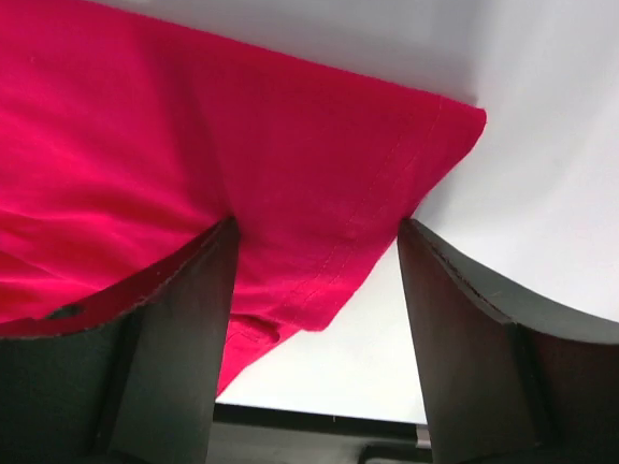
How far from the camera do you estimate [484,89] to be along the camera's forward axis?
0.125 m

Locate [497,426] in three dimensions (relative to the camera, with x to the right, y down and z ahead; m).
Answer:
(0.033, 0.035, 0.074)

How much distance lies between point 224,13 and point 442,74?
0.211ft

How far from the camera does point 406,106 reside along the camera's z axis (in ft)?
0.404

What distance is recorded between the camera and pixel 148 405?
3.14 inches

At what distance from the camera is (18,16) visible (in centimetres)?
11.1

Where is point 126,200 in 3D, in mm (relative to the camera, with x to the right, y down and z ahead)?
(-62, -11, 143)

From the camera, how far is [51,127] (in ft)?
0.413

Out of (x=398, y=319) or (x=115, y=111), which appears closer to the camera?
(x=115, y=111)

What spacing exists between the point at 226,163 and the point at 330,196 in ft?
0.116

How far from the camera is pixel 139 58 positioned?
0.115m

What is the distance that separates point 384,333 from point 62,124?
0.495ft

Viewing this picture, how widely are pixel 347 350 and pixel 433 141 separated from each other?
0.115m

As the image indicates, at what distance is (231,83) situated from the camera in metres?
0.119

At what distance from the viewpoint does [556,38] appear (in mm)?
115

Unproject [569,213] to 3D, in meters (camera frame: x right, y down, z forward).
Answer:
(0.094, -0.007, 0.150)

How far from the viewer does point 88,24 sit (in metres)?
0.112

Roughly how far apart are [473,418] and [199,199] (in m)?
0.104

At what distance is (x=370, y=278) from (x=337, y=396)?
8.9 cm

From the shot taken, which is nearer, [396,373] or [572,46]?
[572,46]
